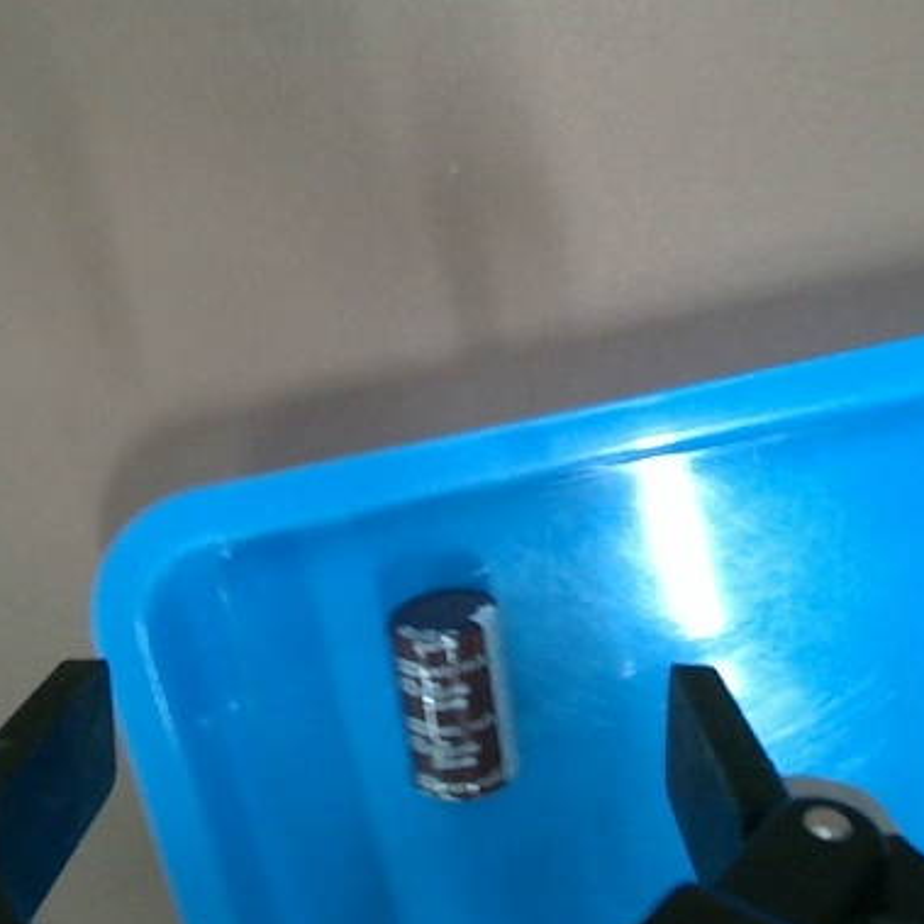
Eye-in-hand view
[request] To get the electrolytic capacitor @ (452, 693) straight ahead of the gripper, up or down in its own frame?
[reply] down
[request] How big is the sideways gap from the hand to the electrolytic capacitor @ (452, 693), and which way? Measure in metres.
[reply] 0.011 metres to the right
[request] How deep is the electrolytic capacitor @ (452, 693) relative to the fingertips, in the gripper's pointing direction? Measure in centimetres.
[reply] about 7.0 centimetres
